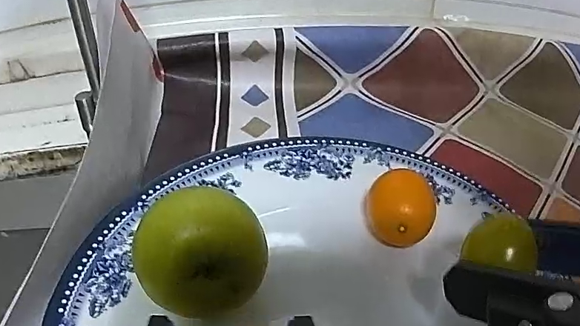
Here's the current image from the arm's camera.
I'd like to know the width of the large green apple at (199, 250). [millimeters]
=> 48 millimeters.
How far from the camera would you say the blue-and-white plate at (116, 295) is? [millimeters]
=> 179 millimeters.
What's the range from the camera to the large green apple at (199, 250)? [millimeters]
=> 153 millimeters.
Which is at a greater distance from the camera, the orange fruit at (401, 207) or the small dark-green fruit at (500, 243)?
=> The orange fruit.
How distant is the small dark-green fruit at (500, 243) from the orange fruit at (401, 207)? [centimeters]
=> 5.7 centimeters.
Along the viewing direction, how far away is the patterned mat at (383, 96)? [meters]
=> 0.291 meters.
